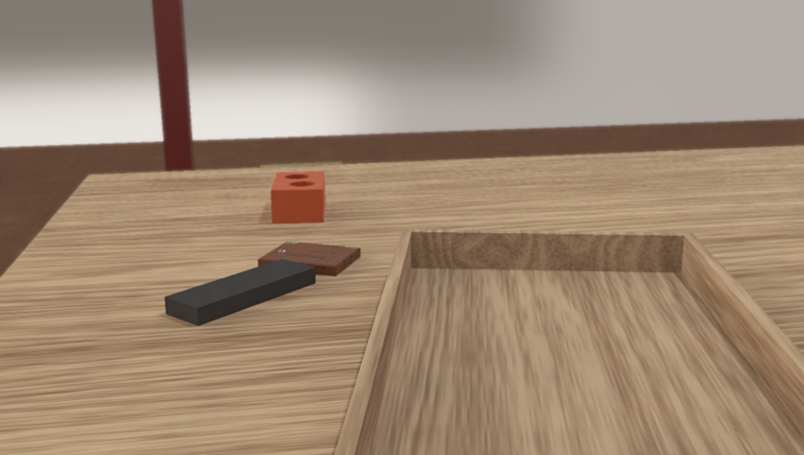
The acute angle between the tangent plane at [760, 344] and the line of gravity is 0 deg.
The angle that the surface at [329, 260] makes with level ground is 1 deg.
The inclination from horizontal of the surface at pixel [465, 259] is 90 deg.
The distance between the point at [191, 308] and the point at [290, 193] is 0.198m.
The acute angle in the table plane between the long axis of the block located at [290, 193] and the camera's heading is 4 deg.
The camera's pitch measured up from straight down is 75 deg.
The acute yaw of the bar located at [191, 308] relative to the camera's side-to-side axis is 51 deg.
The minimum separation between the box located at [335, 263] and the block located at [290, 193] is 0.068m.
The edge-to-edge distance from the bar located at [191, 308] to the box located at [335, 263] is 0.005m.
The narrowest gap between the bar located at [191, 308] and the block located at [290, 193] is 0.117m.
